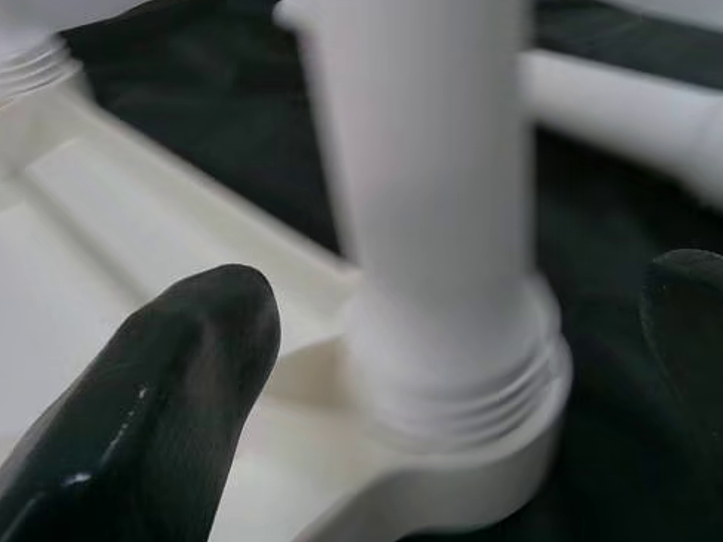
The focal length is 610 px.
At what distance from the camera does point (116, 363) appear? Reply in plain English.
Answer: Its depth is about 6.9 centimetres.
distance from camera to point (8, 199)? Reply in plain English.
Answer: It's about 30.4 centimetres away.
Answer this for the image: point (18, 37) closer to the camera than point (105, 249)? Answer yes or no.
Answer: no
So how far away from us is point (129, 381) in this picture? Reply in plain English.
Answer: It's 6.6 centimetres away.
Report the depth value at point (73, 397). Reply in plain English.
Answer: Point (73, 397) sits about 6.6 centimetres away.
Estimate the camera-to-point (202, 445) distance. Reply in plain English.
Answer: I'd estimate 7.4 centimetres.
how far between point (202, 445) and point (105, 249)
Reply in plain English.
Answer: approx 20.1 centimetres
